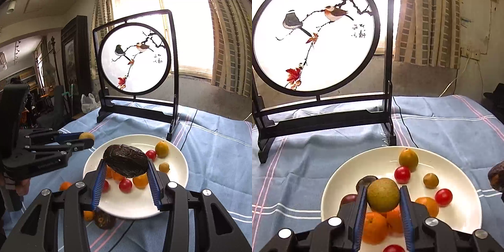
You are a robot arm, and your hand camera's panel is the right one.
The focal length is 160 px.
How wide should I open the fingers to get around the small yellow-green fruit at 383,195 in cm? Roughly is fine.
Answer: 2 centimeters.
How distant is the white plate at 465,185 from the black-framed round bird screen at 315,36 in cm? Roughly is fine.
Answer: 43 centimeters.
